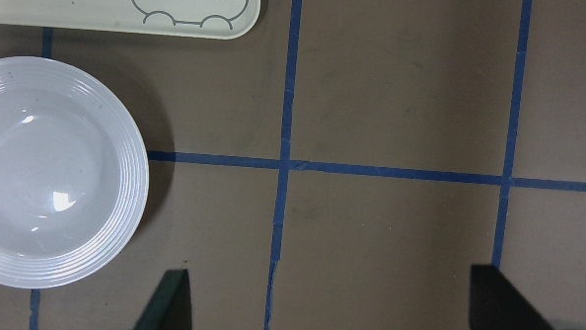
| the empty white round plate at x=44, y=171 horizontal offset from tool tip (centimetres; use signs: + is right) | -26.3 |
